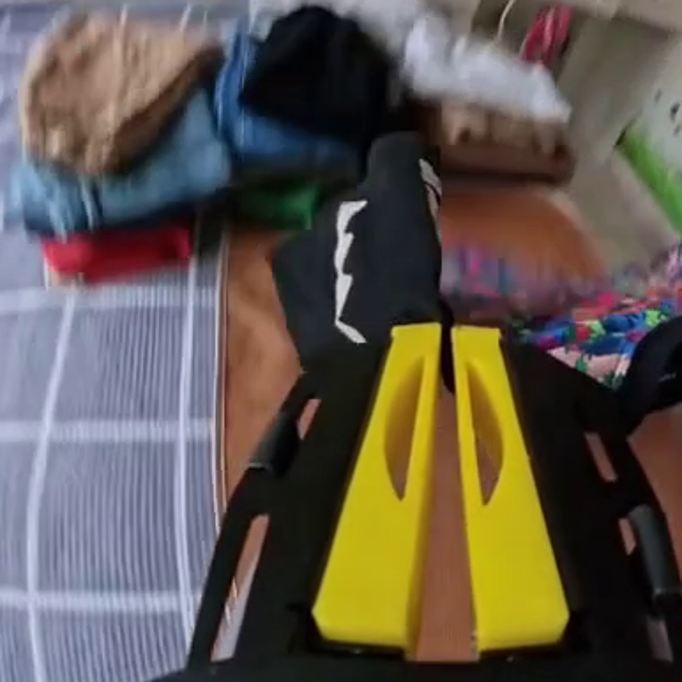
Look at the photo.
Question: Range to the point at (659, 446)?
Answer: 94.1 cm

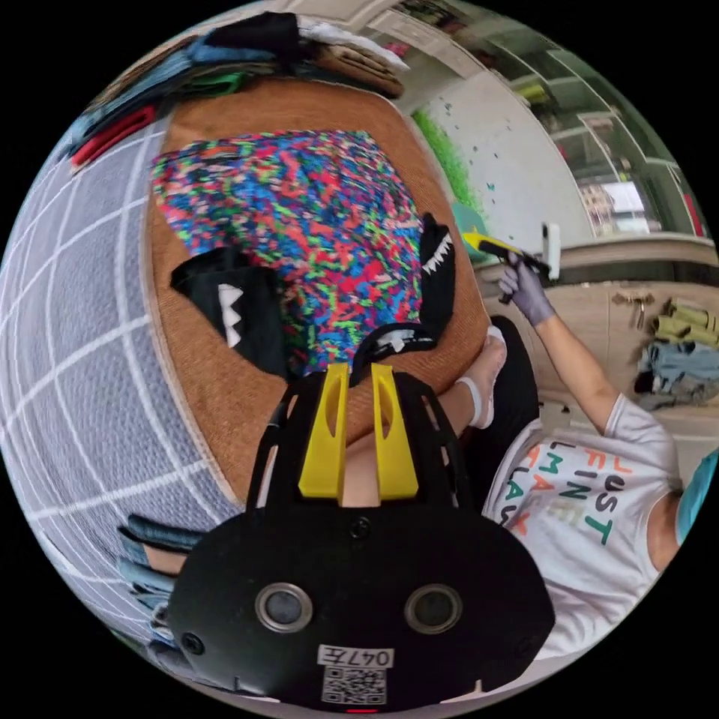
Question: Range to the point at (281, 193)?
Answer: 38.7 cm

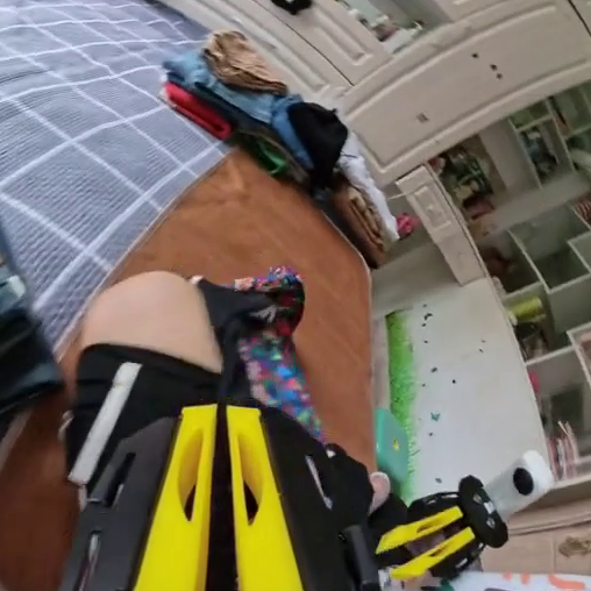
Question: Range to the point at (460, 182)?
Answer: 333.3 cm

